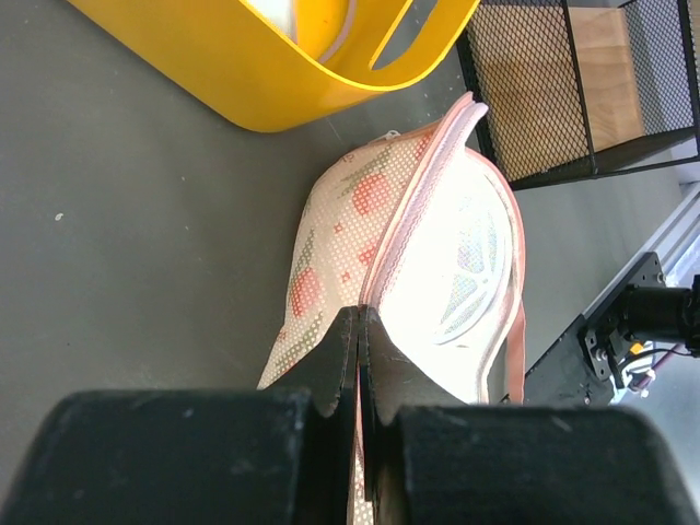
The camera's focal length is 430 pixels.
Between the spot at pixel [510, 395] and the spot at pixel [120, 125], which is nearer the lens?

The spot at pixel [120, 125]

please estimate depth for the spot at pixel [243, 316]
Use cm. Round it. Don't use digits.

Twenty-six centimetres

Find the real distance, not the image one, between the spot at pixel [243, 316] and the spot at pixel [487, 345]. Use cm. Round it. Don't use digits.

Seventeen centimetres

Please tell me the depth of the spot at pixel [214, 160] as seen from the camera. Use cm. Round it. Don't use digits.

Twenty-five centimetres

Tell me how far into the scene the spot at pixel [498, 375] sits, measured from the camera. Use cm. Round it. Don't use digits.

Thirty-eight centimetres

How far is it from the spot at pixel [214, 160] over to the spot at pixel [510, 395]? Use cm. Round it. Don't use digits.

Thirty-two centimetres

